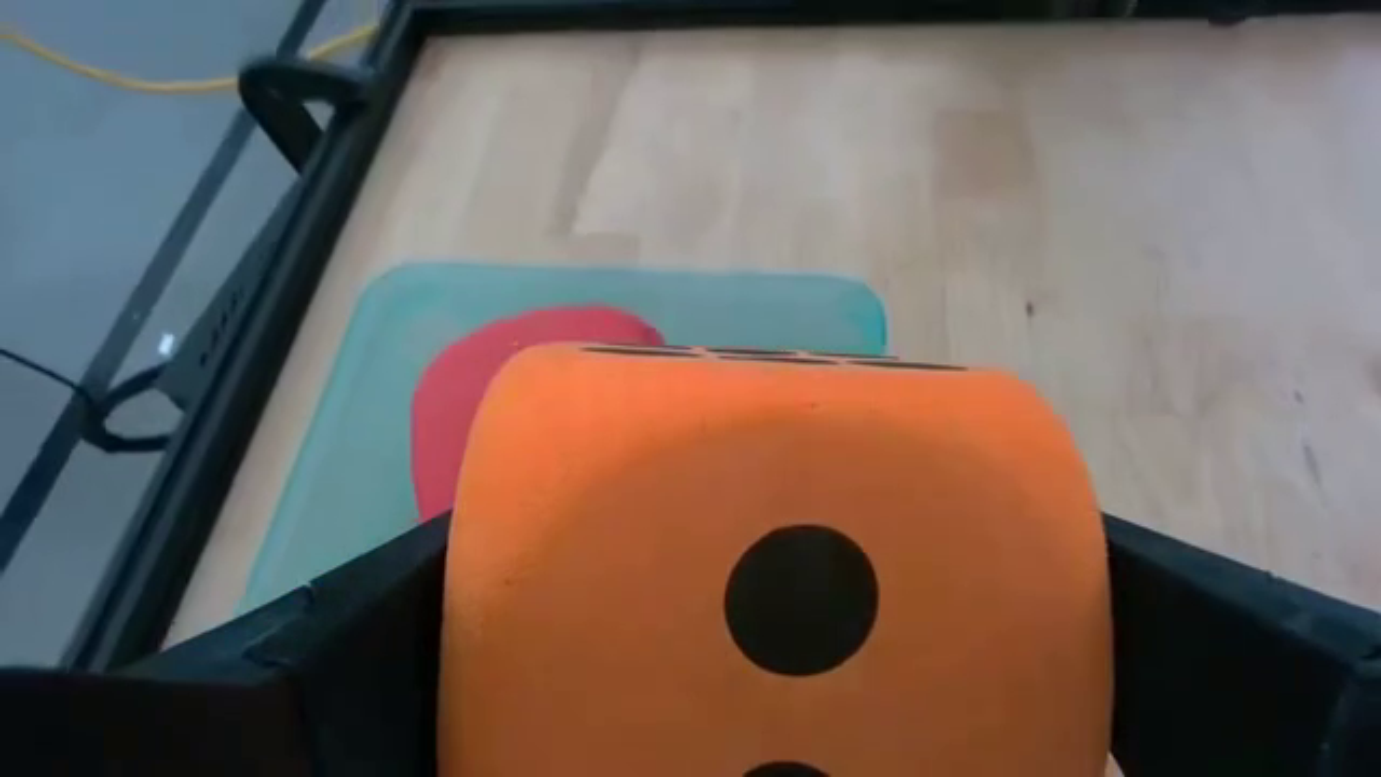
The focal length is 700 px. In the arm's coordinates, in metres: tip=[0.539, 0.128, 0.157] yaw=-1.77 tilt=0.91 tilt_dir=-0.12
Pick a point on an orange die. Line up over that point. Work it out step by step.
Orange die: pixel (780, 497)
Spot straight below the gripper: (760, 517)
Offset right in the picture ≈ 0.002 m
Offset up in the picture ≈ -0.012 m, after correcting for the viewing angle (in raw pixels, the point is above the landing spot)
Picture right, in the arm's axes = (cos(yaw), sin(yaw)) = (cos(-1.77), sin(-1.77)) = (-0.198, -0.980)
Picture up, in the arm's axes = (-sin(yaw), cos(yaw)) = (0.980, -0.198)
Move = offset right × picture right + offset up × picture up = 0.002 × (-0.198, -0.980) + (-0.012) × (0.980, -0.198) = (-0.012, 0.000) m
Target = tip + move = (0.539, 0.128) + (-0.012, 0.000) = (0.527, 0.128) m
Distance to move = √((-0.012)² + 0.000²) = 0.012 m
Lined up to begin with (within 0.02 m)? 0.012 < 0.02, so yes
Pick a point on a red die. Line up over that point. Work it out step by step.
Red die: pixel (508, 378)
Spot straight below the gripper: (760, 517)
Offset right in the picture ≈ -0.030 m
Offset up in the picture ≈ 0.005 m
Picture right, in the arm's axes = (cos(yaw), sin(yaw)) = (cos(-1.77), sin(-1.77)) = (-0.198, -0.980)
Picture up, in the arm's axes = (-sin(yaw), cos(yaw)) = (0.980, -0.198)
Move = offset right × picture right + offset up × picture up = -0.030 × (-0.198, -0.980) + 0.005 × (0.980, -0.198) = (0.011, 0.028) m
Target = tip + move = (0.539, 0.128) + (0.011, 0.028) = (0.550, 0.156) m
Distance to move = √(0.011² + 0.028²) = 0.030 m
Lined up to begin with (within 0.02 m)? 0.030 ≥ 0.02, so no
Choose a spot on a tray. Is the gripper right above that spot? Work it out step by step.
Tray: pixel (646, 292)
Spot straight below the gripper: (760, 517)
Offset right in the picture ≈ -0.047 m
Offset up in the picture ≈ 0.161 m
Picture right, in the arm's axes = (cos(yaw), sin(yaw)) = (cos(-1.77), sin(-1.77)) = (-0.198, -0.980)
Picture up, in the arm's axes = (-sin(yaw), cos(yaw)) = (0.980, -0.198)
Move = offset right × picture right + offset up × picture up = -0.047 × (-0.198, -0.980) + 0.161 × (0.980, -0.198) = (0.167, 0.014) m
Target = tip + move = (0.539, 0.128) + (0.167, 0.014) = (0.706, 0.142) m
Distance to move = √(0.167² + 0.014²) = 0.168 m
Lined up (within 0.02 m)? 0.168 ≥ 0.02, so no
